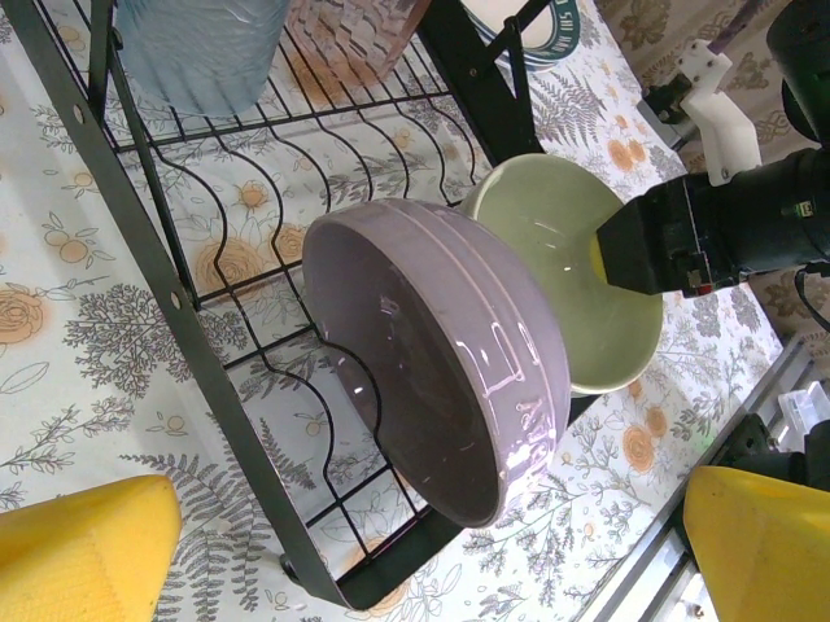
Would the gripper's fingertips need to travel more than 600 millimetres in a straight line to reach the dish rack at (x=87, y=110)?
no
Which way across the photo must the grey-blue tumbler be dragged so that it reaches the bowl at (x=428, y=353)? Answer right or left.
right
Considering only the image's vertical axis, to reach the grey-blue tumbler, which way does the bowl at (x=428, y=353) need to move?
up
